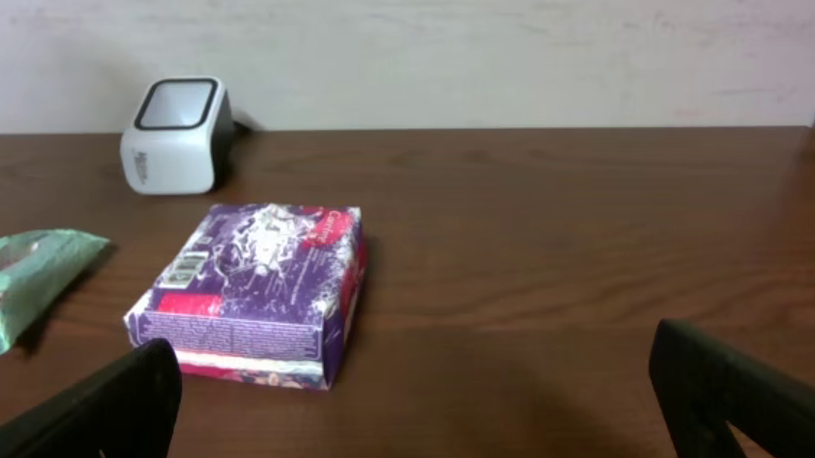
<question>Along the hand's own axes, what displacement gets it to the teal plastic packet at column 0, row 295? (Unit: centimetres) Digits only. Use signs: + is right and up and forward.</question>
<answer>-25.1, -10.1, 16.4</answer>
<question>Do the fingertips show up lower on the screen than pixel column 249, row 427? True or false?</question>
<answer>False.</answer>
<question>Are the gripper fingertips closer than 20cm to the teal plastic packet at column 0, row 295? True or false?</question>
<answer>False.</answer>
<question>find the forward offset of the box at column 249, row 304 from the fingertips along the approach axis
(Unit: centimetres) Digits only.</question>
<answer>14.1</answer>
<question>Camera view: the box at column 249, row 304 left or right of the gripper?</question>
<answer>left</answer>
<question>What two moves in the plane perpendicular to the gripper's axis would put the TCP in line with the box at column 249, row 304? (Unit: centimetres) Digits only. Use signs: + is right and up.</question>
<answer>-8.6, -8.9</answer>
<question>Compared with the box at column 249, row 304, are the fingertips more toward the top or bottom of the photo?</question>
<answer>Bottom.</answer>
